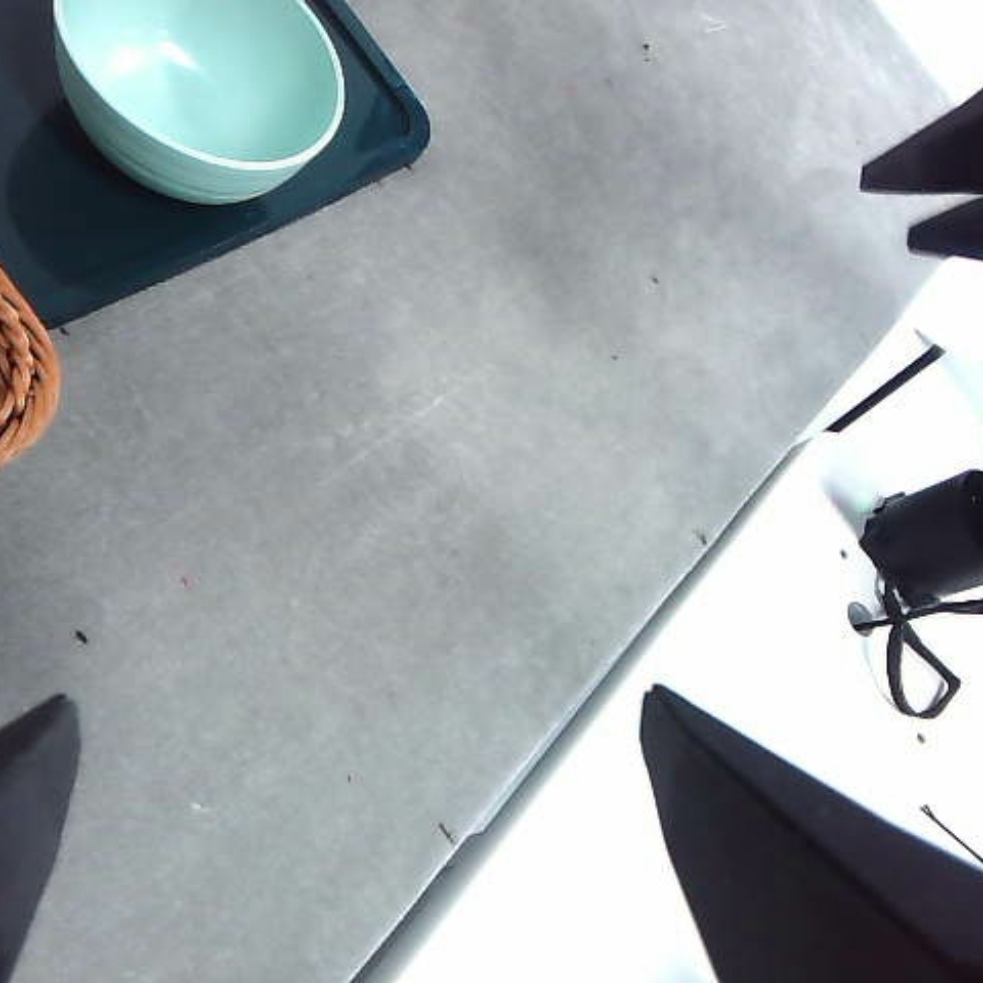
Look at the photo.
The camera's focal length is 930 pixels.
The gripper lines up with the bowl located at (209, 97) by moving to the left.
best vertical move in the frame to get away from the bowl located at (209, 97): down
